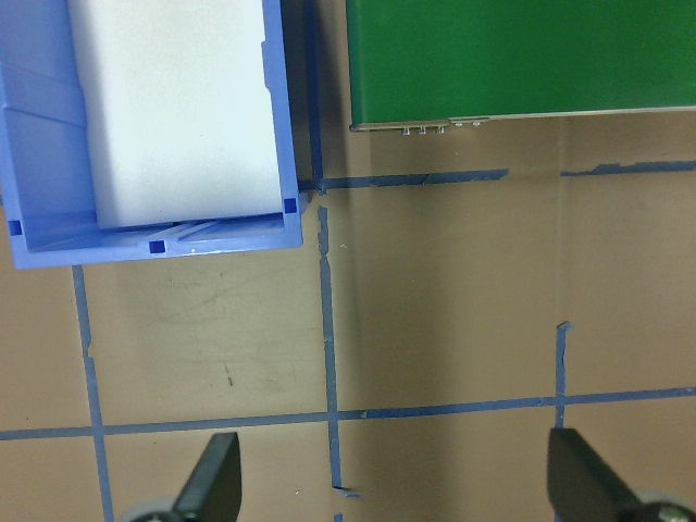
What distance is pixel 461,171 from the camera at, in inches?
19.3 inches
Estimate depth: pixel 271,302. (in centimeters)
50.6 centimeters
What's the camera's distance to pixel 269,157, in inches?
17.8 inches
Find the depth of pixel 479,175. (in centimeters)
49.0 centimeters
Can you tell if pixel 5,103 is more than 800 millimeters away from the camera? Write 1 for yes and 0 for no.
0
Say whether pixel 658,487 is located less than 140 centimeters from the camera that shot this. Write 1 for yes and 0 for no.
1
